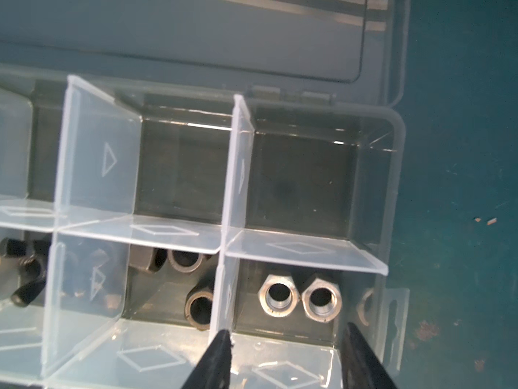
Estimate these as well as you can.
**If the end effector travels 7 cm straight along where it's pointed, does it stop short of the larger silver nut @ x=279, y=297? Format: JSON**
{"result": false}

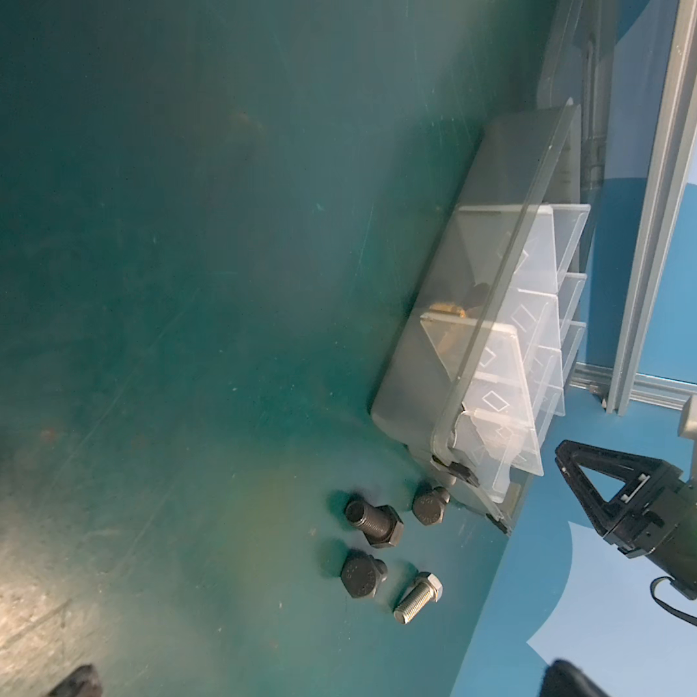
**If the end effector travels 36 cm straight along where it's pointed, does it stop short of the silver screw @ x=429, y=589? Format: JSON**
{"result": false}

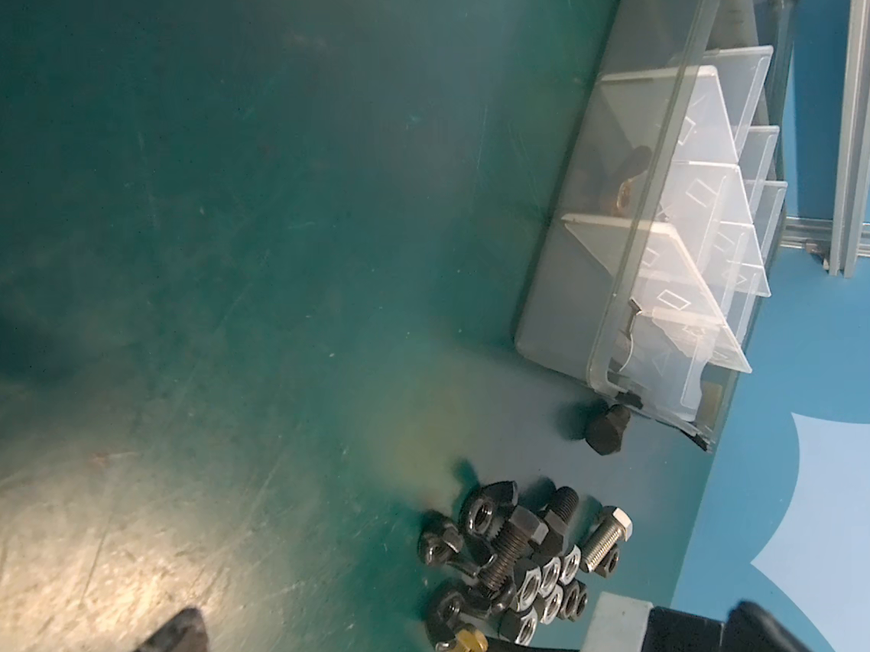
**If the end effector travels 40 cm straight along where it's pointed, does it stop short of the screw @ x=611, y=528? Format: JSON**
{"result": false}

